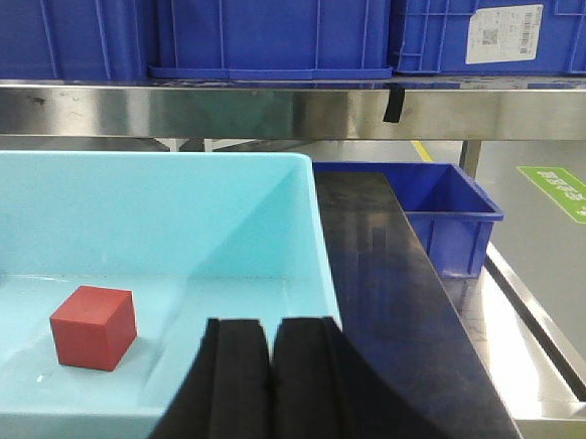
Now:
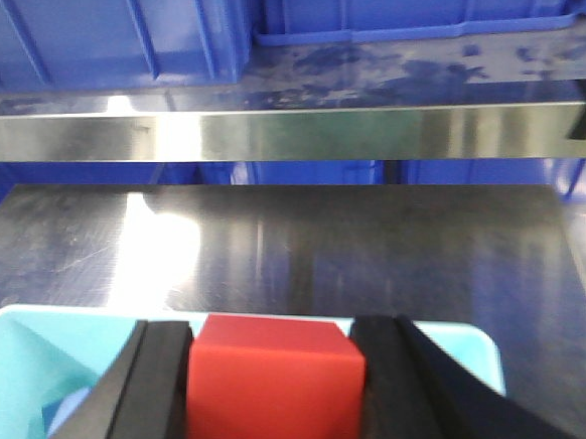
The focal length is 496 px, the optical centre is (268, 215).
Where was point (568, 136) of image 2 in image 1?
[385, 119]
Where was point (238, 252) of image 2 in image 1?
hidden
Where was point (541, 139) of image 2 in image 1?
[366, 121]
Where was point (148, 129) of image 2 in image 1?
[43, 101]
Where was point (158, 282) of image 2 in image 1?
hidden
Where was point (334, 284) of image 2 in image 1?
hidden
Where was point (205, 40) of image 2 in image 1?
[105, 41]
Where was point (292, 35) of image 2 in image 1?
[181, 69]
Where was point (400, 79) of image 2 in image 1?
[262, 84]
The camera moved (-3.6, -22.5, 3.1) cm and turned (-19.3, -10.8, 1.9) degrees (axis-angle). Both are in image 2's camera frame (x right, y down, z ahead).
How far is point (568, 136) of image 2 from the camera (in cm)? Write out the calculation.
In image 1: (385, 119)
Lens distortion: small
Without the rotation = (385, 119) rotated by (19.3, 10.8, -1.9) degrees = (509, -97)
Disparity in y = -97 - 136 = -233 px
Pixels from centre = -97 - 215 = -312 px
Depth = (focal length * move down - pixels from centre * move ahead) / disparity = (496 * (-22.5) - (-312) * 3.1) / (-233) = (-11160 - (-967.2)) / (-233) = -10192.8 / (-233) = 43.7 cm
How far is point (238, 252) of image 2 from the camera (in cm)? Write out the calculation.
In image 1: hidden, so can't triangulate
Depth by eye: about 48.8 cm
